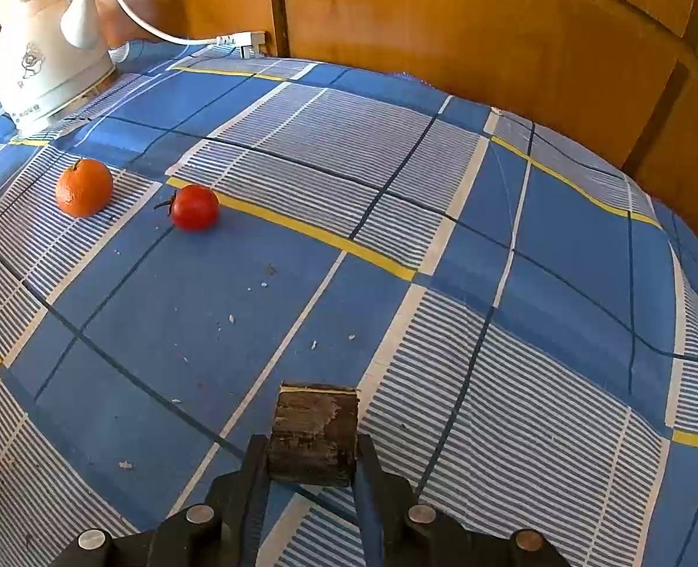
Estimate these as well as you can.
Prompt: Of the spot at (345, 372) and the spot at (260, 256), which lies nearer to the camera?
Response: Of the spot at (345, 372) and the spot at (260, 256), the lower depth value goes to the spot at (345, 372).

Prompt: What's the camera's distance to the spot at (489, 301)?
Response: The spot at (489, 301) is at a depth of 6.6 in.

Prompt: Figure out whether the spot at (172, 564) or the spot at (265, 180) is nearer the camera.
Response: Of the spot at (265, 180) and the spot at (172, 564), the shallower in depth is the spot at (172, 564).

